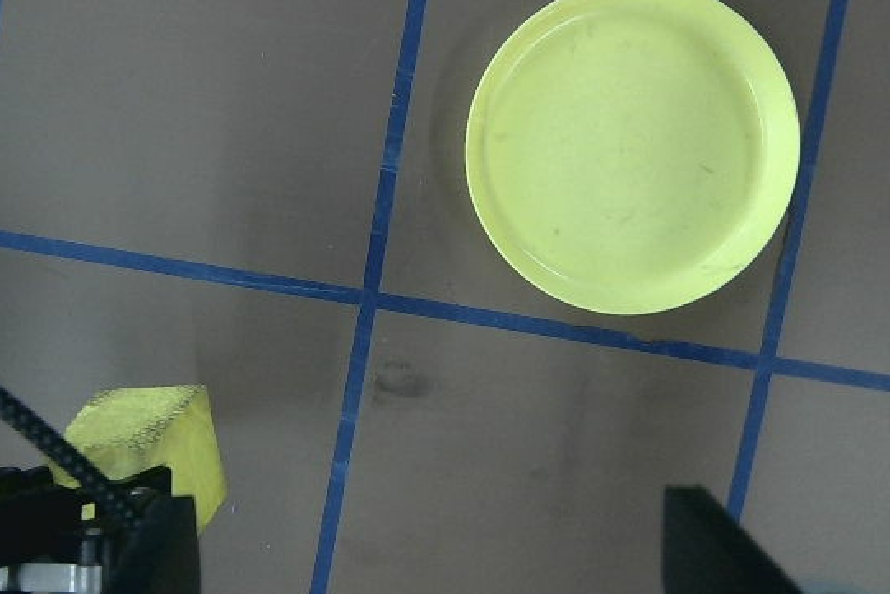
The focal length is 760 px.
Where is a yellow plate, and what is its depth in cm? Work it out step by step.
Location: (632, 132)
Edges: (466, 147), (798, 147)
Apparent span = 798 - 466 = 332 px
True span ≈ 18.3 cm
Distance = focal length * true span / apparent span = 760 * 18.3 / 332 = 41.9 cm
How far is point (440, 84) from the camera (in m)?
0.43
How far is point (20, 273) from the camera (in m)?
0.45
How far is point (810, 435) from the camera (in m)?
0.45
